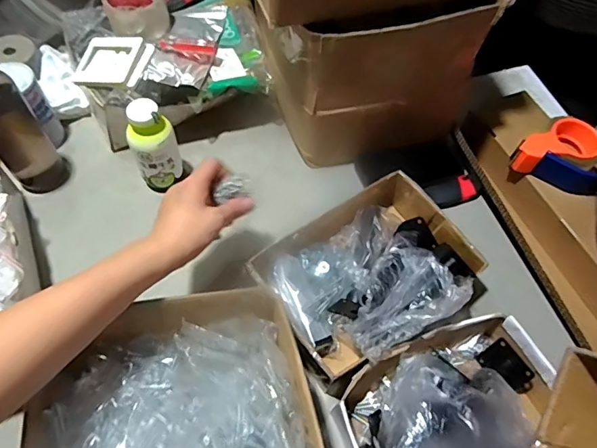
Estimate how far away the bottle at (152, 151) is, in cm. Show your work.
Opposite edges: (134, 99), (171, 186)
True span: about 13.0 cm
Span in pixels = sqrt((171 - 134)^2 + (186 - 99)^2) = 95 px
Focal length: about 470 px
Depth = focal length * true span / span in pixels = 470 * 13.0 / 95 = 64.3 cm
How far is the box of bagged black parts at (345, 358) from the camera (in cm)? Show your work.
Opposite edges: (293, 329), (443, 213)
True span: about 24.1 cm
Span in pixels = sqrt((443 - 293)^2 + (329 - 213)^2) = 190 px
Depth = focal length * true span / span in pixels = 470 * 24.1 / 190 = 59.6 cm
